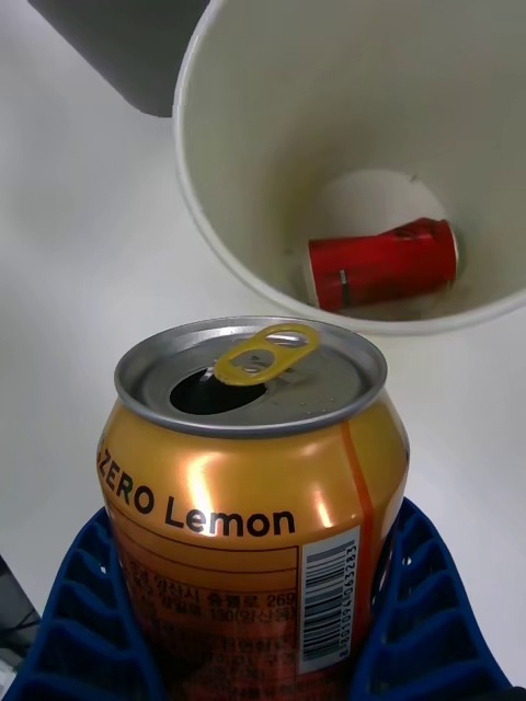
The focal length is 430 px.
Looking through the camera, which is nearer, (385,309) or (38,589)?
(385,309)

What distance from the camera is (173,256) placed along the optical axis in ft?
1.531

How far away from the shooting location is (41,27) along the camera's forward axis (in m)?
0.525

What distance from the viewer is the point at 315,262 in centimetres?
35.1

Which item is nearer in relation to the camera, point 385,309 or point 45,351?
point 385,309

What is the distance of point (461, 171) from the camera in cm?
34.5

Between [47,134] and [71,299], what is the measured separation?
20.9cm

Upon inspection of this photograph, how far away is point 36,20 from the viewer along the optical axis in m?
0.527

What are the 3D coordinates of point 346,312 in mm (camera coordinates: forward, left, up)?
(372, -76, 36)

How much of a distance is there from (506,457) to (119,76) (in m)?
0.496

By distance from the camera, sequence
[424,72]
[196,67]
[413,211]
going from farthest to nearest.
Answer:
[413,211] → [424,72] → [196,67]

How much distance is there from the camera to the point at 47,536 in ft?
1.546

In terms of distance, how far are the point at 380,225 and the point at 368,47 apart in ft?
0.519

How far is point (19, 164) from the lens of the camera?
0.517m

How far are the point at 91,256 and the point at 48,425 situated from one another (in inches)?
7.74

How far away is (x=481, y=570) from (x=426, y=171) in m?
0.361

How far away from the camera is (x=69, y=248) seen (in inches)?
19.46

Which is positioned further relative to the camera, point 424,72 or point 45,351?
point 45,351

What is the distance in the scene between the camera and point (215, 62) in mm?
220

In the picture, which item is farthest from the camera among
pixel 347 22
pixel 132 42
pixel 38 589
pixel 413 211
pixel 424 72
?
pixel 38 589

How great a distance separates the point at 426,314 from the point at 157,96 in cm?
33.5

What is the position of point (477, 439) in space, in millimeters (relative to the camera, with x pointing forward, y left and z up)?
(392, -200, -79)

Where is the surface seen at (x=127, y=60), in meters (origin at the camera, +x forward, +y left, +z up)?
(0.366, 0.113, 0.252)
